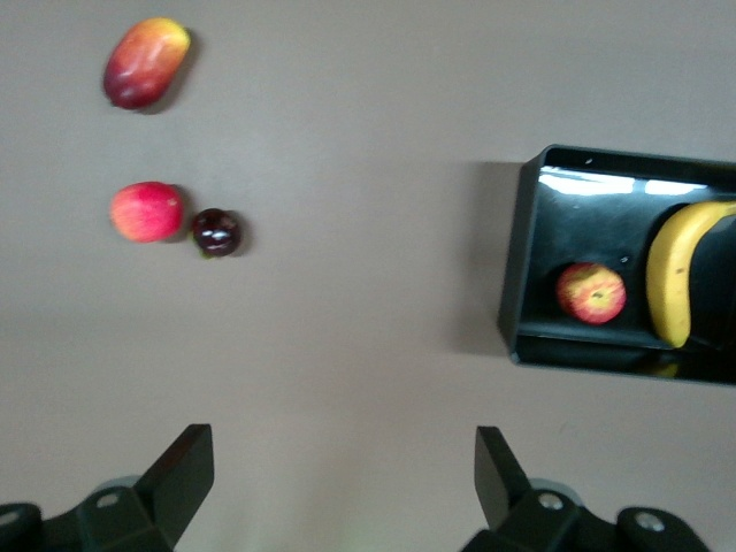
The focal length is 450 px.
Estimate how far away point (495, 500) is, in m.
0.13
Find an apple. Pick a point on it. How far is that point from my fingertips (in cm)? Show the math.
Where the fingertips would meet: at (343, 449), depth ≈ 16.4 cm
Apple: at (592, 293), depth ≈ 51.8 cm
Forward = object depth − fingertip depth = 51.8 − 16.4 = 35.4 cm
Right of the fingertips ≈ 26.8 cm
Down from the fingertips ≈ -4.7 cm
Straight-line distance = √(forward² + right² + down²) = √(35.4² + 26.8² + (-4.7)²) = 44.6 cm
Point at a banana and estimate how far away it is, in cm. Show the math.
Pixel: (677, 270)
Opposite edges: (655, 329), (703, 201)
Span in the image = √((703 − 655)² + (329 − 201)²) = 137 px
True span ≈ 16.7 cm
Distance = focal length × true span ÷ span in the image = 450 × 16.7 ÷ 137 = 54.9 cm
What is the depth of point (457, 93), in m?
0.55
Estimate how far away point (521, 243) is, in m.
0.50
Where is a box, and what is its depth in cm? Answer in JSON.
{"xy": [523, 270], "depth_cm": 48.2}
